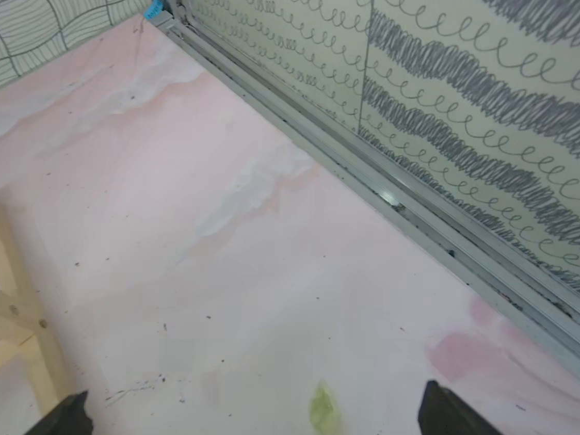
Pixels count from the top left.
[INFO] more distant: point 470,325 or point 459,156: point 459,156
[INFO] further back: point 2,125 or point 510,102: point 2,125
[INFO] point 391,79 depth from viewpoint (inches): 11.6
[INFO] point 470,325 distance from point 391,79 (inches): 7.2
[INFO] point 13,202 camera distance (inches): 11.3
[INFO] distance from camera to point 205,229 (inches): 10.5
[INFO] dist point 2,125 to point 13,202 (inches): 4.4
